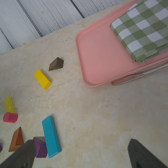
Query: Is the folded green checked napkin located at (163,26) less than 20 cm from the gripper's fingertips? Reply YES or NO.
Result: NO
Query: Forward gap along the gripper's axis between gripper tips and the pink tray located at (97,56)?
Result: 9.3 in
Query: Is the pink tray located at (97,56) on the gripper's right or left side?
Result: right
